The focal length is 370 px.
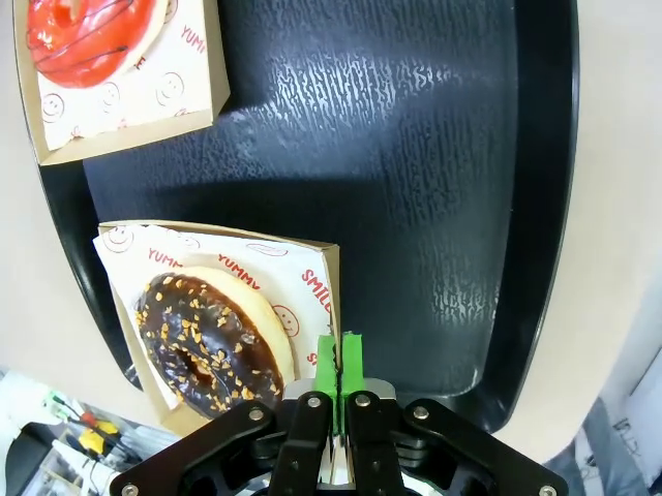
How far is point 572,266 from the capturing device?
0.177 m

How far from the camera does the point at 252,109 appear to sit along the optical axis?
0.546ft

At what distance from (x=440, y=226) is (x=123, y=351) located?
0.807 feet

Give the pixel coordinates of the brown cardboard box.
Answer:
(323, 258)

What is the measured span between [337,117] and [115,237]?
0.123 meters

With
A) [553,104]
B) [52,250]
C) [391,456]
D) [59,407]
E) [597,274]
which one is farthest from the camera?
[59,407]

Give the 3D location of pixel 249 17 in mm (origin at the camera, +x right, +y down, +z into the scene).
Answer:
(-37, -109, 144)

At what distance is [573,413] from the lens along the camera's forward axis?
231 mm

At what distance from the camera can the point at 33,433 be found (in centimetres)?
295.8

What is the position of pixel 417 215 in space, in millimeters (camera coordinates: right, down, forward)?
(42, -20, 178)

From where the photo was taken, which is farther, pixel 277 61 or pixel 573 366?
pixel 573 366

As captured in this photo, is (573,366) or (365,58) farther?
(573,366)

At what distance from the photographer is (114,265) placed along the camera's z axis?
0.173 m

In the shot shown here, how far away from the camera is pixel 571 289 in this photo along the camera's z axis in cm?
18.3

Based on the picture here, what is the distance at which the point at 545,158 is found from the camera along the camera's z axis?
137 mm

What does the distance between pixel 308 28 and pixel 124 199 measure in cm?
14.9

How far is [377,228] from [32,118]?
0.208m

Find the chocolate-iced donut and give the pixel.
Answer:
[203, 336]

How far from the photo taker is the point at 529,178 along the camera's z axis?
151 mm
